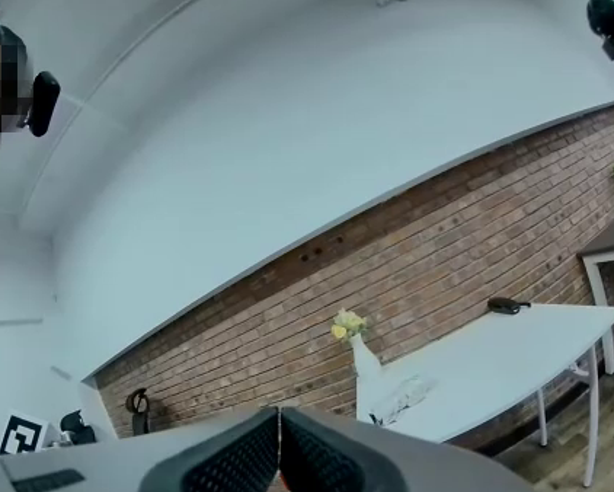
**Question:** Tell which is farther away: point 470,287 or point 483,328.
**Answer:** Point 470,287

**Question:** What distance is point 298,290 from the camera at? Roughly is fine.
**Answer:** 104 centimetres

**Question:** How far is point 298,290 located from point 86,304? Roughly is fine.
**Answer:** 176 centimetres

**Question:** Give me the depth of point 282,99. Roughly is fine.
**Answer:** 114 centimetres

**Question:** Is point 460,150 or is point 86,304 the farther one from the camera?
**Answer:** Point 86,304

